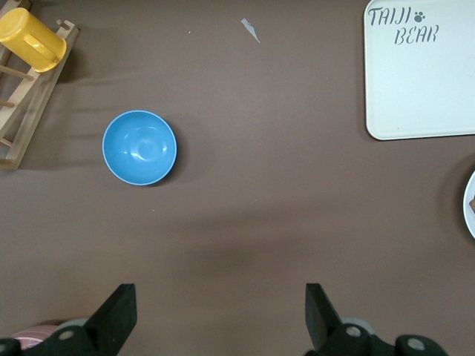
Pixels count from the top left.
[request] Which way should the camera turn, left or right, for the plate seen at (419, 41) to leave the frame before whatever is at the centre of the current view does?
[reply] left
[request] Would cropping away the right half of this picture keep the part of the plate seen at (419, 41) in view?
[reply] no
